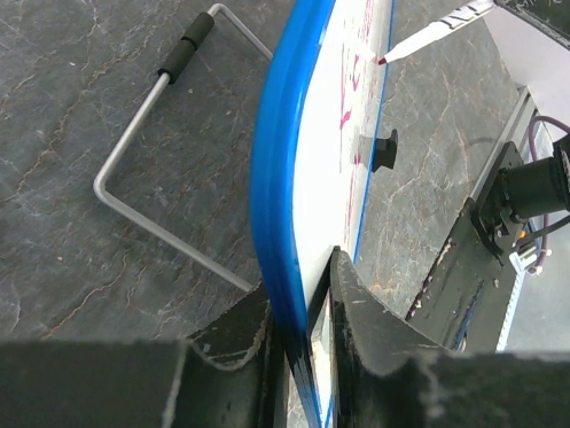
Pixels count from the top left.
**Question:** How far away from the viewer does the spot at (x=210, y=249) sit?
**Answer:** approximately 242 mm

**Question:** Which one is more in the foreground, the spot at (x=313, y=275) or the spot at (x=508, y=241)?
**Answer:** the spot at (x=313, y=275)

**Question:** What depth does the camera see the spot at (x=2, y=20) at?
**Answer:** approximately 200 mm

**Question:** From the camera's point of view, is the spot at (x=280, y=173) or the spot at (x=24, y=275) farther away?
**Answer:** the spot at (x=24, y=275)

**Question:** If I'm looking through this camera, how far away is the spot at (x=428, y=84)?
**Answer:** approximately 471 mm

